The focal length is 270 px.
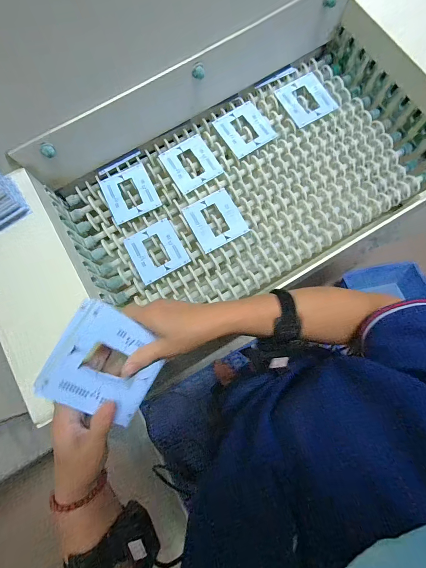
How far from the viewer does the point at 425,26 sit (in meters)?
0.628

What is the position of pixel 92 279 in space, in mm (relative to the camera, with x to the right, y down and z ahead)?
(-222, -8, 502)

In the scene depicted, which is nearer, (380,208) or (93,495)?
(93,495)

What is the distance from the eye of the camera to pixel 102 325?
0.288 meters

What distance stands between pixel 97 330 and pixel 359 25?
2.524ft

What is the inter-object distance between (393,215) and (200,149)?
43.2 cm

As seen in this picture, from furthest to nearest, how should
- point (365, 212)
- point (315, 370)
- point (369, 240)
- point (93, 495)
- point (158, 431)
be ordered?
point (369, 240)
point (365, 212)
point (158, 431)
point (315, 370)
point (93, 495)

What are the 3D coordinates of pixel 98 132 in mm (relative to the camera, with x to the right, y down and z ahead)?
(-231, -306, 552)

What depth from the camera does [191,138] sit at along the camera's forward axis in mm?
593

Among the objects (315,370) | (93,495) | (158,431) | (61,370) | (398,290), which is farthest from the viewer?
(398,290)

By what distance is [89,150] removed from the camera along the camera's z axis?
55.0cm

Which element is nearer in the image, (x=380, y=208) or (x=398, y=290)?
(x=380, y=208)

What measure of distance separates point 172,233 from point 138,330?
0.285 meters

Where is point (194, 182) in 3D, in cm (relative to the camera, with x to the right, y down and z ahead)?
(-3.9, -21.5, 57.8)

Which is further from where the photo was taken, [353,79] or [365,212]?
[353,79]

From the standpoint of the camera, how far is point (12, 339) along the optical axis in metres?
0.444

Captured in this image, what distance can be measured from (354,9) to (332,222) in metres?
0.433

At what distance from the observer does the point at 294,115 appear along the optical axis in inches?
23.59

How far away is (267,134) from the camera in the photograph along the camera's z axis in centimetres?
58.9

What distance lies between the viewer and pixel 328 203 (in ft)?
1.856

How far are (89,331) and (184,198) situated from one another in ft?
1.254

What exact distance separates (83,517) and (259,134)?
68.8cm

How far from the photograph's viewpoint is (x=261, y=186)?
0.573m
